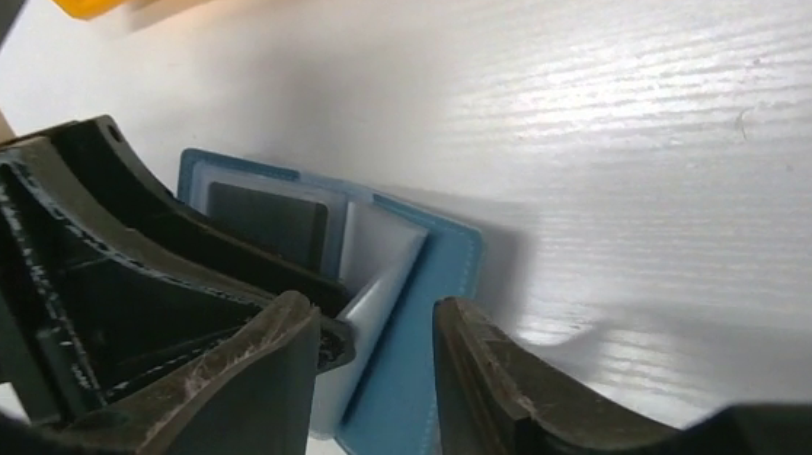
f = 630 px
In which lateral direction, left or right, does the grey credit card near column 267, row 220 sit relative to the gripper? left
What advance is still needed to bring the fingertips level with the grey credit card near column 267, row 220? 9 centimeters
